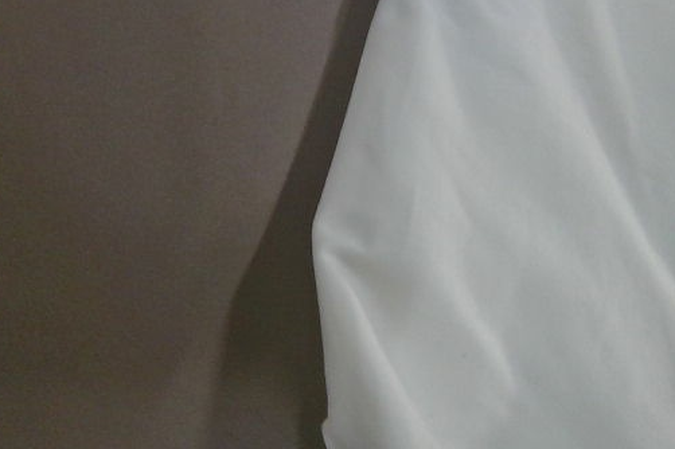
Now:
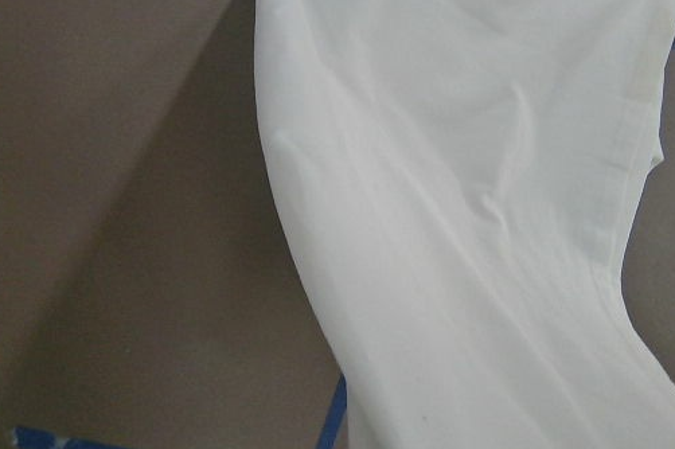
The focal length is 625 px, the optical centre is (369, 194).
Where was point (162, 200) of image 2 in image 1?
[78, 295]
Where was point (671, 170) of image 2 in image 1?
out of view
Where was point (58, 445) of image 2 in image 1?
out of view
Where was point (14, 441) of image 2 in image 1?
out of view
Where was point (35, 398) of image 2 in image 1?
out of view
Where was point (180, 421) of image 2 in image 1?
out of view
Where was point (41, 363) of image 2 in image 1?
out of view
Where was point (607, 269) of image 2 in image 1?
out of view
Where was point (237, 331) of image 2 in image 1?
out of view
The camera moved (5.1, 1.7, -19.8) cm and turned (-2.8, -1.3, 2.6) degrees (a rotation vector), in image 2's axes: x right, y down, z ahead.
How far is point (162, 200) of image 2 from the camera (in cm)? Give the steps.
Same point in image 1: (78, 295)
Lens distortion: small
With the camera's turn undone = (78, 295) rotated by (2.8, 1.3, -2.6) degrees = (101, 276)
Parallax in y = 276 − 200 = 76 px
Pixels from centre = 276 − 194 = 82 px
Depth = (focal length × move down − pixels from centre × move ahead) / parallax = (625 × 1.7 − 82 × (-19.8)) / 76 = (1062.5 − (-1623.6)) / 76 = 2686.1 / 76 = 35.3 cm
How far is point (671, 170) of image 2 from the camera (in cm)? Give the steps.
Same point in image 1: out of view, so can't triangulate
Depth ≈ 52.0 cm
